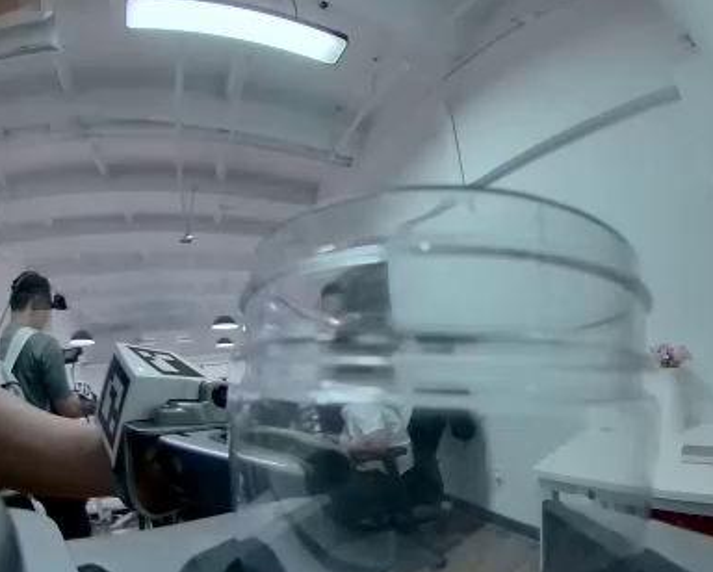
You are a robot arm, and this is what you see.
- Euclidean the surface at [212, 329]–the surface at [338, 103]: 4.85 metres
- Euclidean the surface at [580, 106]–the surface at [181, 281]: 5.69 metres
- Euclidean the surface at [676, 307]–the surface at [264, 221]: 4.77 metres
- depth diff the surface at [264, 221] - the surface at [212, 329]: -1.23 metres
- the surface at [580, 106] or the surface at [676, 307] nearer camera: The surface at [676, 307]
